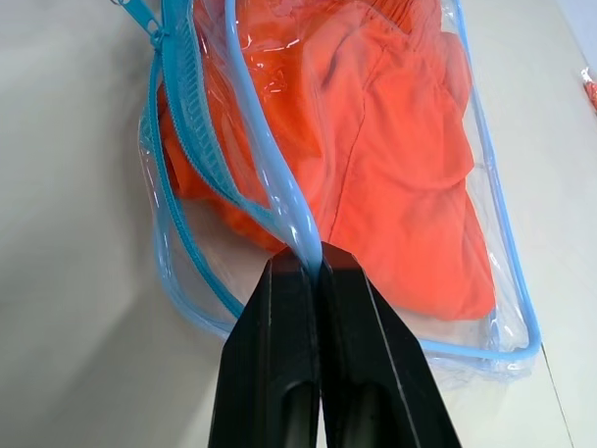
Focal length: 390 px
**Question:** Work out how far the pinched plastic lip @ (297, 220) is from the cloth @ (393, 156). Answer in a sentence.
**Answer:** The pinched plastic lip @ (297, 220) and the cloth @ (393, 156) sit about 11 cm from each other.

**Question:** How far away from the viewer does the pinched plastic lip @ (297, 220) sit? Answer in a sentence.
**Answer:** From the viewpoint of this photo, the pinched plastic lip @ (297, 220) is 8 cm away.

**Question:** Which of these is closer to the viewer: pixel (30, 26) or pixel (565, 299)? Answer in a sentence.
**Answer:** From the camera's viewpoint, the closer of pixel (30, 26) and pixel (565, 299) is pixel (30, 26).

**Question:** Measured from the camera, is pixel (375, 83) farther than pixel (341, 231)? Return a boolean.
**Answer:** true

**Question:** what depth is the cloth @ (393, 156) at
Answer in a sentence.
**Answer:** The cloth @ (393, 156) appears at a camera distance of 18 cm.

